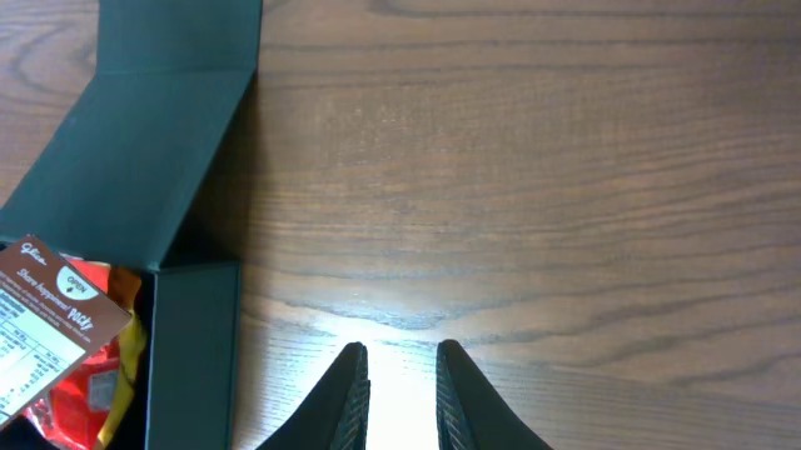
the black box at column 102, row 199 L/R of the fingertips: left
fingertip plane to the black box: 9 inches
